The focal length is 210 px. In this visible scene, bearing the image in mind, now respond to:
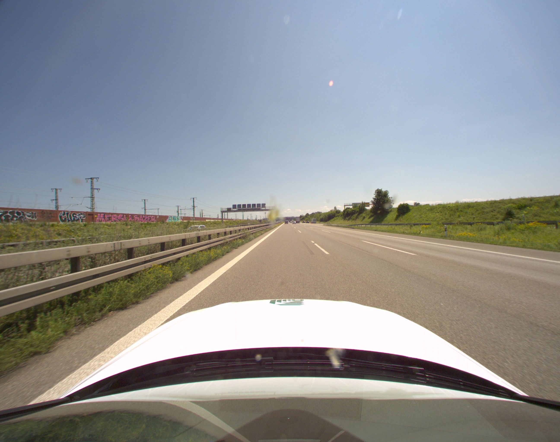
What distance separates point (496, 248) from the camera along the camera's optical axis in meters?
10.8

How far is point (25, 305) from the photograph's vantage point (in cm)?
272

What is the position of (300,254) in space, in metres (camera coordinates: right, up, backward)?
(0.77, -1.56, -9.59)

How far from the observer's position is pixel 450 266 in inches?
263

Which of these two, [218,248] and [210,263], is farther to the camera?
[218,248]

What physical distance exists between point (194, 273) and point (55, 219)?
146 feet

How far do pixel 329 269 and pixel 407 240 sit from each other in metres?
12.0

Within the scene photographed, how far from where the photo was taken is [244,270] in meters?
6.45

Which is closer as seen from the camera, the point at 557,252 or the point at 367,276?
the point at 367,276

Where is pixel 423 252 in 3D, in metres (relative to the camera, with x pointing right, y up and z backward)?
(6.42, -1.48, -9.61)

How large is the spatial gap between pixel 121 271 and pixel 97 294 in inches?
37.4

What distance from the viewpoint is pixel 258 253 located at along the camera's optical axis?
32.8 ft

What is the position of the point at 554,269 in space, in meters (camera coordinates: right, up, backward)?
(8.11, -1.46, -6.27)

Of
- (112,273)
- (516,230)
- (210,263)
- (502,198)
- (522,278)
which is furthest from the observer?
(502,198)

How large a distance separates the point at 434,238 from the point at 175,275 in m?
18.7

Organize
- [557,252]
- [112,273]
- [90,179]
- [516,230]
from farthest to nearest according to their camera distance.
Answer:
[90,179] > [516,230] > [557,252] > [112,273]

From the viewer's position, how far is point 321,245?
1297 centimetres

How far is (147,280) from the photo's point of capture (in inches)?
176

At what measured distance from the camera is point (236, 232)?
15.8 meters

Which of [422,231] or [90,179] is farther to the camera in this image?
[90,179]

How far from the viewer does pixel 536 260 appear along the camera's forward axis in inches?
294

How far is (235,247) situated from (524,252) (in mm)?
13691

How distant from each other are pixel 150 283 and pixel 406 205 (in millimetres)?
59112
